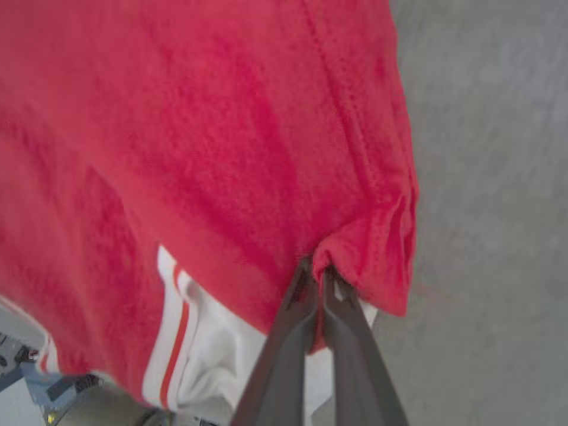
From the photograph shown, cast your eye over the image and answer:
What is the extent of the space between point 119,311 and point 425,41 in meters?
0.17

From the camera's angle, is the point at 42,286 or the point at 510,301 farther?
the point at 42,286

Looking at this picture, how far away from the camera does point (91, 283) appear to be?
0.14 m

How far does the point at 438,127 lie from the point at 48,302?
198mm

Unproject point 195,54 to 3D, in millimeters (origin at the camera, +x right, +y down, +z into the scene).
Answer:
(-31, -55, 104)

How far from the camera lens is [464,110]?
0.09 m

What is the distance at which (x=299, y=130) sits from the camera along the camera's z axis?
0.10 metres

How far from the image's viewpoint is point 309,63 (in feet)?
0.31

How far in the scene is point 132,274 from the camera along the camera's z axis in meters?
0.14

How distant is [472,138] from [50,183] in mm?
172

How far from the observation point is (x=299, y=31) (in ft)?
0.30

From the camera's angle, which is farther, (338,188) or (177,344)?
(177,344)

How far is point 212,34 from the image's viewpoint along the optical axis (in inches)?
3.94

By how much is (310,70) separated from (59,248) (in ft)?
0.45

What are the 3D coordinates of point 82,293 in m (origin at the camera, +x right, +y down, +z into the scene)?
(-0.096, 0.039, 0.147)

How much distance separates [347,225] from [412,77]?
0.05 m

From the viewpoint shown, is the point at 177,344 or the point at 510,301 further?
the point at 177,344

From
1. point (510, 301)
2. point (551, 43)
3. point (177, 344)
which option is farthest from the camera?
point (177, 344)

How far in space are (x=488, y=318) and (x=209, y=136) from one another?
0.418 feet

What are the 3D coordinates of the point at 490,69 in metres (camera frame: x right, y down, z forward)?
(0.064, -0.045, 0.084)

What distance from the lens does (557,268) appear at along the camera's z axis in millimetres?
95

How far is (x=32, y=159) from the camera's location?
0.447ft

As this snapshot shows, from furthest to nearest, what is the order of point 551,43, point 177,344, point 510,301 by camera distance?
point 177,344 > point 510,301 > point 551,43
